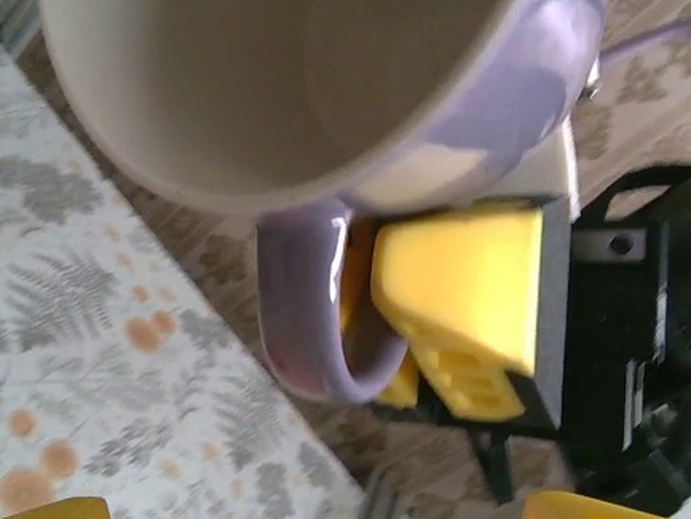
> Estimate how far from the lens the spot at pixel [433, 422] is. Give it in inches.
Roughly 6.8 inches.
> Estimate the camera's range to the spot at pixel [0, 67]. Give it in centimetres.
Roughly 69.2 centimetres.
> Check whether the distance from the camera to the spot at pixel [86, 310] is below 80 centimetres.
Yes.
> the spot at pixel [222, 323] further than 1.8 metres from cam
No.
